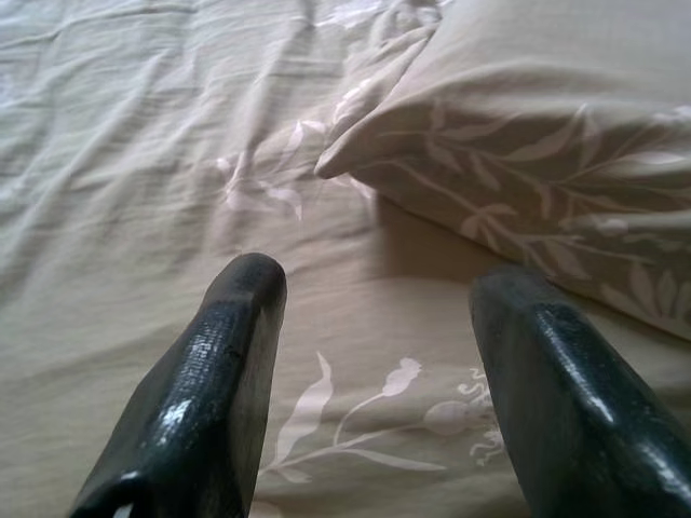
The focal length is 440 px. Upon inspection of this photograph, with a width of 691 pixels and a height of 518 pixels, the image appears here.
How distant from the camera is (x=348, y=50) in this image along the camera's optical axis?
442 millimetres

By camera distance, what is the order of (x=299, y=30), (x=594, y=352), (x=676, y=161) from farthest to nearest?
(x=299, y=30) > (x=676, y=161) > (x=594, y=352)

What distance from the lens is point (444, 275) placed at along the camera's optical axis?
0.32 meters

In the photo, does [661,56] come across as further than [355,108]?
No

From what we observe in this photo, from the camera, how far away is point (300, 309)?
12.16 inches

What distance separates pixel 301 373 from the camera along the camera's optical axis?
0.29 metres

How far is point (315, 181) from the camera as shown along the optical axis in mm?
358

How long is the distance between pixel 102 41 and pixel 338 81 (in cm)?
26.0

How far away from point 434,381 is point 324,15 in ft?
1.32

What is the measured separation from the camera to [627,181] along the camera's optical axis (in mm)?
246

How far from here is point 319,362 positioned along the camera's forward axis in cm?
29.0

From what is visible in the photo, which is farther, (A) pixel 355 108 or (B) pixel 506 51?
(A) pixel 355 108

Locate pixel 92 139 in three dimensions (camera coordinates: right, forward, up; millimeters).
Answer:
(-230, 387, 107)

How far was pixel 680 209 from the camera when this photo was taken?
24.2 centimetres

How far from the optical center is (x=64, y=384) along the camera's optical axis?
0.943 feet

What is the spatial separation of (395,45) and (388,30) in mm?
31

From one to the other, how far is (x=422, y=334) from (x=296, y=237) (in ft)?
0.39

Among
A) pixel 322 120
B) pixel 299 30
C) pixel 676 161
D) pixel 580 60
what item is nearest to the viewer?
pixel 676 161

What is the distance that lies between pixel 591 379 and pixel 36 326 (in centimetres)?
35.6

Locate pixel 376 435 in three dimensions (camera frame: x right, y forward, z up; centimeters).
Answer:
(1.8, 27.0, -11.0)

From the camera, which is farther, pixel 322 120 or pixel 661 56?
pixel 322 120

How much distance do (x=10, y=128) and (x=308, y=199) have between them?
0.955ft

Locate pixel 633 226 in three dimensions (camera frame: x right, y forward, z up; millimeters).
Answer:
(170, 256, 20)
